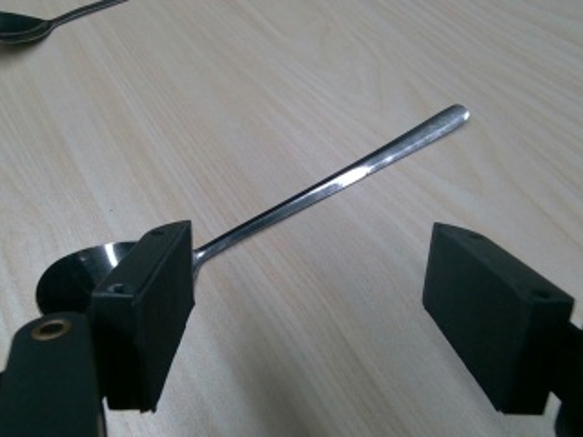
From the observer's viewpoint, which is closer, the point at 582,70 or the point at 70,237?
the point at 70,237

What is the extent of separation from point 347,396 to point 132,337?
3.27 inches

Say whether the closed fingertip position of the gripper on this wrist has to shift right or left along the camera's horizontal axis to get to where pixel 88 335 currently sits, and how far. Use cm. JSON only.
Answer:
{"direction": "left", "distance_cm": 3.6}

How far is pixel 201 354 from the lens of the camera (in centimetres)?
13.1

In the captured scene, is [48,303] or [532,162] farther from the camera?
[532,162]

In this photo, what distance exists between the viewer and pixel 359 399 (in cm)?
12.5

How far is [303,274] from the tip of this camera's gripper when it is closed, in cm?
3.6

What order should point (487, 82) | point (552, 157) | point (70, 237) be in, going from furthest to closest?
1. point (487, 82)
2. point (552, 157)
3. point (70, 237)

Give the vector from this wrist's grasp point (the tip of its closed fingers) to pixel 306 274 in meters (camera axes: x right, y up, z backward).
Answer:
(0.003, -0.014, -0.033)

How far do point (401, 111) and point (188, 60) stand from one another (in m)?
0.110

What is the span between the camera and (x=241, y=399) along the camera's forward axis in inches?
4.90

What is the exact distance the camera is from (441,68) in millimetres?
198

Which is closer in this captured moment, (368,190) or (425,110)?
(368,190)

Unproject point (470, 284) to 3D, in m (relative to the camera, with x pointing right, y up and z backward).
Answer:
(0.037, -0.014, -0.085)

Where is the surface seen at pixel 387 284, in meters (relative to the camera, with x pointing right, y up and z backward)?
(0.034, -0.024, -0.144)

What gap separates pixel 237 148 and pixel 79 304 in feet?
0.302

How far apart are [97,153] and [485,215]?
0.165 meters

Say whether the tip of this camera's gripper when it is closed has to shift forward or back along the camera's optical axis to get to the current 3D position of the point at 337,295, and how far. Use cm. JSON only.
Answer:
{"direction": "forward", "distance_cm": 2.9}

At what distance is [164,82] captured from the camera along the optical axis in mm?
193

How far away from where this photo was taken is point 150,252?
0.264 feet

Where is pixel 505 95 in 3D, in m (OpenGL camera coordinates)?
(0.100, 0.058, -0.190)

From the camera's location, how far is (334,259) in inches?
5.85

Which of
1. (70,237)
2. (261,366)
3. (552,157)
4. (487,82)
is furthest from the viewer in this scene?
(487,82)

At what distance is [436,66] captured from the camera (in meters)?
0.199

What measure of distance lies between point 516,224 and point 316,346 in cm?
9.1

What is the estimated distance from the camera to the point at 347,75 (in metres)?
0.196
